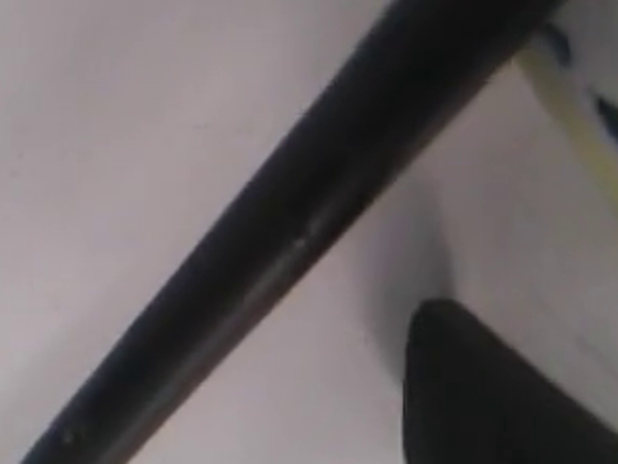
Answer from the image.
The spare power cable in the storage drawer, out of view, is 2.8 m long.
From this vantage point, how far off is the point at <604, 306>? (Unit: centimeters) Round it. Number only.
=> 13
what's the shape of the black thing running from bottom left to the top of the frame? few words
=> Long, straight, rounded rod
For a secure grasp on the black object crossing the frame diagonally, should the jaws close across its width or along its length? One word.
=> Across
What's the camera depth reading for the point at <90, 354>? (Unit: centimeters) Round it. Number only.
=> 17
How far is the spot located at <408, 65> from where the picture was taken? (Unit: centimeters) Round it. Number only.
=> 9
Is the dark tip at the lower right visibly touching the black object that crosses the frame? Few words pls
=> No, there's a visible gap
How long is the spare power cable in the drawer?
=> The spare power cable is 2.8 m long.
